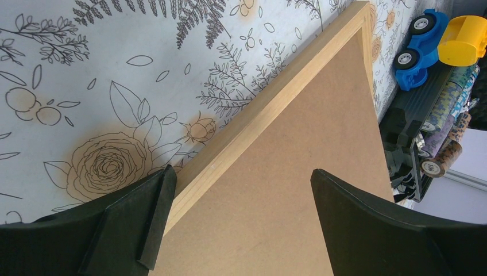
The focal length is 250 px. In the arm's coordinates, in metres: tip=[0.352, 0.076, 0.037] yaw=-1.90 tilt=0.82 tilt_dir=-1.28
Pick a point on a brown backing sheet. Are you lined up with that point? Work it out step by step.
Brown backing sheet: at (247, 232)
Going straight down, the gripper lands at: (225, 161)
Error right in the image ≈ 0.024 m
Error up in the image ≈ -0.079 m
Image right, in the arm's axes = (cos(yaw), sin(yaw)) = (cos(-1.90), sin(-1.90)) = (-0.323, -0.946)
Image up, in the arm's axes = (-sin(yaw), cos(yaw)) = (0.946, -0.323)
Move = error right · image right + error up · image up = 0.024 · (-0.323, -0.946) + (-0.079) · (0.946, -0.323) = (-0.082, 0.003) m
Target = tip + move = (0.352, 0.076) + (-0.082, 0.003) = (0.270, 0.079) m
Length of the move = √((-0.082)² + 0.003²) = 0.082 m
Lined up (within 0.02 m)? 0.082 ≥ 0.02, so no
